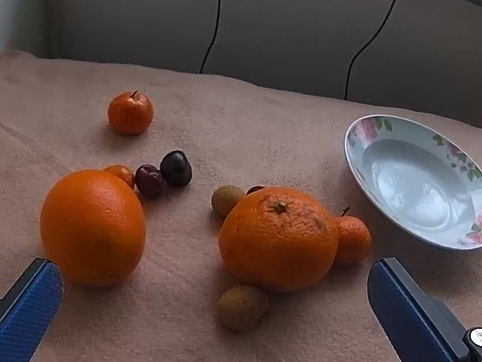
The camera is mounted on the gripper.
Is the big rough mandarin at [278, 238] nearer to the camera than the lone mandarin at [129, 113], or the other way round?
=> The big rough mandarin
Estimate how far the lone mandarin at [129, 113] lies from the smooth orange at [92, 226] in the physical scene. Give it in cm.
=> 14.8cm
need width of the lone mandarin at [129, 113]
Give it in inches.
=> 1.6in
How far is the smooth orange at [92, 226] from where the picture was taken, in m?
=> 0.179m
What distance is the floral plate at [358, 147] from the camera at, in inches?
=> 12.8in
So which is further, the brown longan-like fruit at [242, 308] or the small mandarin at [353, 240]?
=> The small mandarin
